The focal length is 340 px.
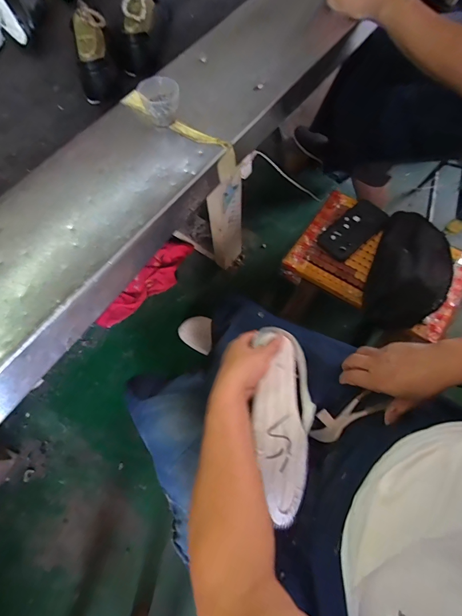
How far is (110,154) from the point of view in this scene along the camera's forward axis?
54.7 cm

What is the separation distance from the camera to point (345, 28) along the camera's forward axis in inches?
27.92

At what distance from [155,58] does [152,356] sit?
2.782ft

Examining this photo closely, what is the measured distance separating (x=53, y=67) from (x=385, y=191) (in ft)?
3.783

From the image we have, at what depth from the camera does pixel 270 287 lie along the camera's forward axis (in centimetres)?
126.2

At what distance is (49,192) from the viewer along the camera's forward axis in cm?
52.1

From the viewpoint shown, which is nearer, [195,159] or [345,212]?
[195,159]

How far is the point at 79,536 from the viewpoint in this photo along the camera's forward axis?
0.945 metres

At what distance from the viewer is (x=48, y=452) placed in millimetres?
1019

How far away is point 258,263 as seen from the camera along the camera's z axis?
1.305 m

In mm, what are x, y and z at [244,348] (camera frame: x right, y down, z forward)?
(20, 59, 495)

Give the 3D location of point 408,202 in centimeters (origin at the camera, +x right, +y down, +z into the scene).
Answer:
(71.0, -42.2, 135.6)

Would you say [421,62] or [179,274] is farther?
[179,274]

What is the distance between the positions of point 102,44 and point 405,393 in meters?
0.775

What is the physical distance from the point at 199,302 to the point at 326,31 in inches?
33.36

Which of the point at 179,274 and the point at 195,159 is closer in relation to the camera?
the point at 195,159

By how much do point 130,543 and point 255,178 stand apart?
4.305 feet

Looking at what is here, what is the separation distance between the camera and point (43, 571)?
36.11 inches

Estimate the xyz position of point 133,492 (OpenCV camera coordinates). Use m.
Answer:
(-0.279, 0.528, 0.971)

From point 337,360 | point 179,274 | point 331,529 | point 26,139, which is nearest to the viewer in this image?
point 331,529

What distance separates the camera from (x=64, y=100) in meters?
0.656

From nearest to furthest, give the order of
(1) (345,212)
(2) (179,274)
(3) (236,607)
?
(3) (236,607), (1) (345,212), (2) (179,274)

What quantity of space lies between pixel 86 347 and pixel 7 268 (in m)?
0.721
